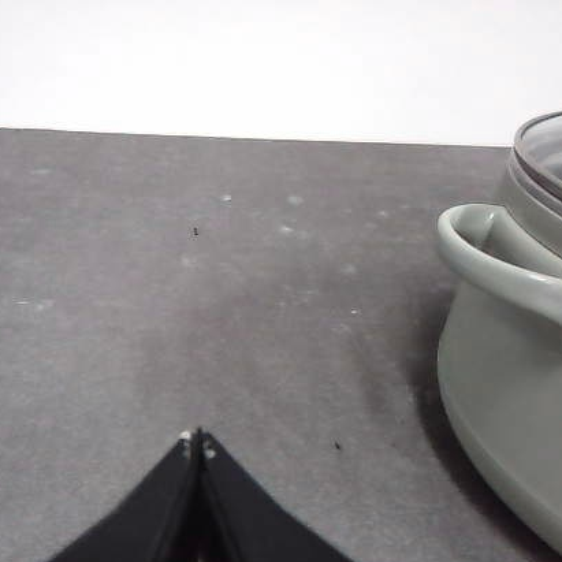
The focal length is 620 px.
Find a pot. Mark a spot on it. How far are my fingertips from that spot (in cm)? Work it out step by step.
Where the fingertips would meet: at (197, 454), depth ≈ 13.3 cm
Pot: at (532, 342), depth ≈ 22.4 cm
Forward = object depth - fingertip depth = 22.4 - 13.3 = 9.1 cm
Right of the fingertips ≈ 12.0 cm
Down from the fingertips ≈ -2.2 cm
Straight-line distance = √(forward² + right² + down²) = √(9.1² + 12.0² + (-2.2)²) = 15.2 cm
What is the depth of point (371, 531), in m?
0.264
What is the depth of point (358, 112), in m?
0.715
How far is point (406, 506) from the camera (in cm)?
27.5
